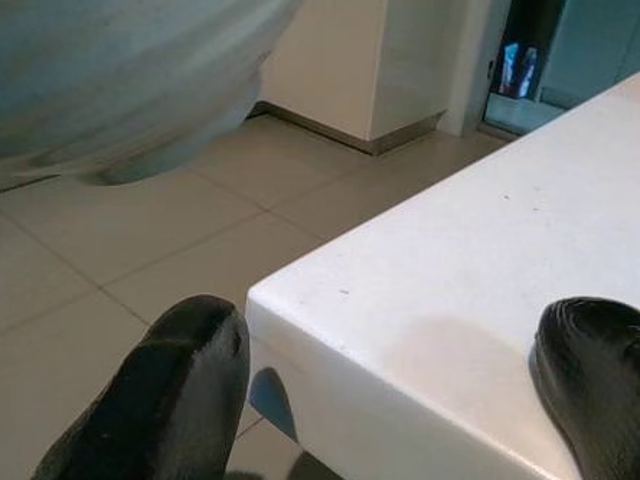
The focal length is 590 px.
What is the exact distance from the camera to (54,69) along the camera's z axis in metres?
0.123

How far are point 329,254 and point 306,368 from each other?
0.107 ft

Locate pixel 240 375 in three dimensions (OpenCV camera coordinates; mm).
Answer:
(-15, 25, 109)

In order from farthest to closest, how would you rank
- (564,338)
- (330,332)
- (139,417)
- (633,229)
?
1. (633,229)
2. (330,332)
3. (564,338)
4. (139,417)

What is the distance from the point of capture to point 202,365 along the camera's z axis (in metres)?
0.081

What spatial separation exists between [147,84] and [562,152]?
163 mm

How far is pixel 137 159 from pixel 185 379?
0.358 ft

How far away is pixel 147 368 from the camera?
7.4 cm

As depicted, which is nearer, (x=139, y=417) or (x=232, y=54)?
(x=139, y=417)

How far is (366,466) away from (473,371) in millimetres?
33

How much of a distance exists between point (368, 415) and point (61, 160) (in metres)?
0.102

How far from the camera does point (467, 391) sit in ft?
0.357

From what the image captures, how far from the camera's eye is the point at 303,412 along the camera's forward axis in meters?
0.135

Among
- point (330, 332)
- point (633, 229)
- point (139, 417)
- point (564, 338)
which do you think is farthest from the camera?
point (633, 229)

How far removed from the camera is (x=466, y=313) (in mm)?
131

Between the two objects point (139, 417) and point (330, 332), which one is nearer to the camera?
point (139, 417)

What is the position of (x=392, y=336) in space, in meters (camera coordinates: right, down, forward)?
(0.015, 0.021, 0.123)

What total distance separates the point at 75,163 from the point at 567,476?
13.8cm

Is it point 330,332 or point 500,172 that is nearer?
point 330,332

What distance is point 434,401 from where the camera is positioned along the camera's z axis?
10.7 centimetres

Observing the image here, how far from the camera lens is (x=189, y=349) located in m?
0.080

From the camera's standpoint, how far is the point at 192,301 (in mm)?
111

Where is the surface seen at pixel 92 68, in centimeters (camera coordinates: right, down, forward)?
(-4.8, -3.6, 12.7)
